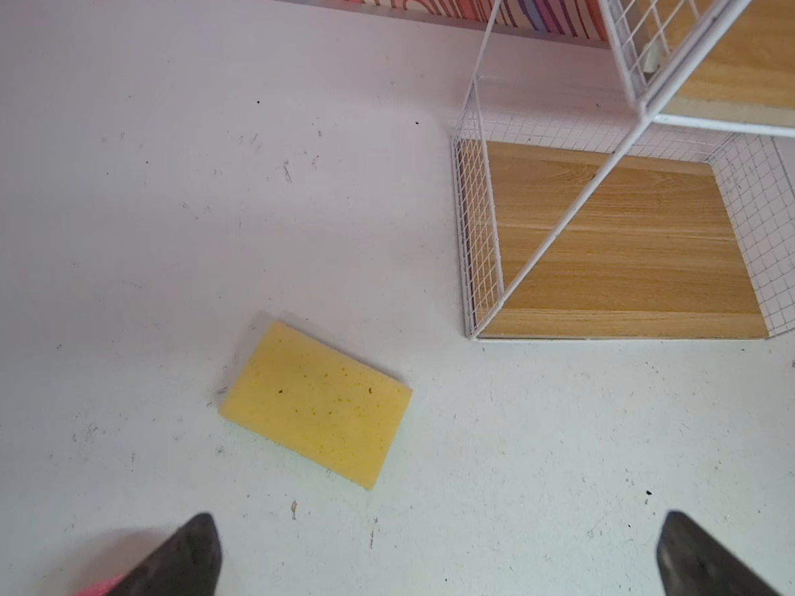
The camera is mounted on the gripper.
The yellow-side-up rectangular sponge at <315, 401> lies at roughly 31 centimeters from the camera.
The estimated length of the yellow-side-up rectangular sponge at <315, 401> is 11 centimeters.
